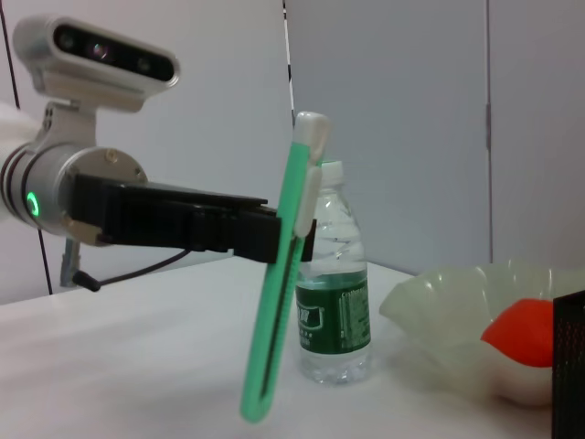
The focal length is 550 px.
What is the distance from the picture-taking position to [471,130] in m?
0.597

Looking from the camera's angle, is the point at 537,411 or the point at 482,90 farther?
the point at 482,90

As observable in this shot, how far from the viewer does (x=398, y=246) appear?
2.418ft

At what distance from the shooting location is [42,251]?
0.774m

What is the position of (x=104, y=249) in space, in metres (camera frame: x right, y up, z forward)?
(-0.282, -0.041, 0.811)

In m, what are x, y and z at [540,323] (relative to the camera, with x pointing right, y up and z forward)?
(0.165, -0.070, 0.380)

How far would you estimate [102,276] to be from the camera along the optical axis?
2.671ft

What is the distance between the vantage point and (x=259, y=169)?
0.902 m

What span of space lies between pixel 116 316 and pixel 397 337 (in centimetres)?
33.2

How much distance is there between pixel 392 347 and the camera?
0.512m

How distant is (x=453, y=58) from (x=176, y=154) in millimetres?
431

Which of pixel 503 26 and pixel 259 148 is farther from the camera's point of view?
pixel 259 148

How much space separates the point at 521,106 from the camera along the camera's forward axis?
0.538 meters

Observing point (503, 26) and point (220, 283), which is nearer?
point (503, 26)

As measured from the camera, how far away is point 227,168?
878 millimetres

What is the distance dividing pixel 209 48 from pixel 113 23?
0.457 ft

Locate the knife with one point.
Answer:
(283, 274)

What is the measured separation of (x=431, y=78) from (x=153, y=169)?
0.425 m
